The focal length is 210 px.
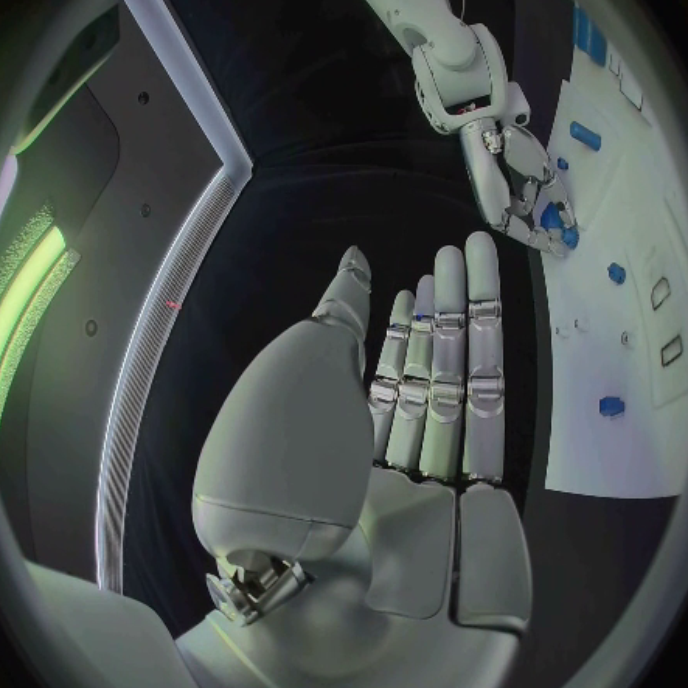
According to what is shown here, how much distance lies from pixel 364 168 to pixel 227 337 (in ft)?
2.604

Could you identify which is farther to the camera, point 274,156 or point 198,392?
point 274,156

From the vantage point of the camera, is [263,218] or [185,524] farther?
[263,218]

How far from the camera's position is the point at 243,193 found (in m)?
1.082

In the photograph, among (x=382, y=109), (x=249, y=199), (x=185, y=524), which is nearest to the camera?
(x=185, y=524)

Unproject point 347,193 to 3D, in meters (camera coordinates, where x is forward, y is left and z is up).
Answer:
(0.764, -0.012, 0.483)

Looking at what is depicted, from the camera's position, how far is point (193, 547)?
51.2 centimetres

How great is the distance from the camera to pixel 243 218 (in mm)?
972

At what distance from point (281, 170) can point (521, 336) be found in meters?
1.262

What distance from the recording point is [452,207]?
1.982ft

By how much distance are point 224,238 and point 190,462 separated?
2.913 feet

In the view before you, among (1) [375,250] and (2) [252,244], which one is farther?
(2) [252,244]

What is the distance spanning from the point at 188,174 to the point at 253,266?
77.2 cm

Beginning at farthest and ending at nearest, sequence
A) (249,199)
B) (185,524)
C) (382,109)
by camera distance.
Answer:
(249,199), (382,109), (185,524)

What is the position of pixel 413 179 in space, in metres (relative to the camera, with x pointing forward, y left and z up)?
(0.690, -0.268, 0.506)

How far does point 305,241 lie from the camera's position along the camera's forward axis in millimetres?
750

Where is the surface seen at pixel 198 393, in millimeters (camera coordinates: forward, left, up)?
(711, 579, -158)

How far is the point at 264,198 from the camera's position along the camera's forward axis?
3.155 feet

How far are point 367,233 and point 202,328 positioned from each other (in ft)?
2.484

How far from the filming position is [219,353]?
2.402 ft

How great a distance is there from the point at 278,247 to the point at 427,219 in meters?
0.566

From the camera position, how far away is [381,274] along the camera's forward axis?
0.601m

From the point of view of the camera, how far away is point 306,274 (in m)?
0.697
